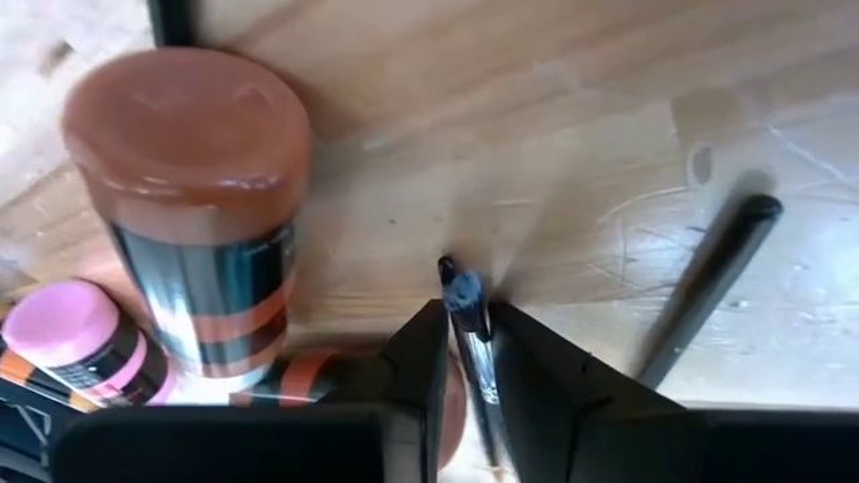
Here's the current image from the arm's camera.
Operator: nearest to the jaws — the brown-capped paint bottle at pixel (x=201, y=201) or the thin dark-handled brush at pixel (x=467, y=311)?
Robot: The thin dark-handled brush.
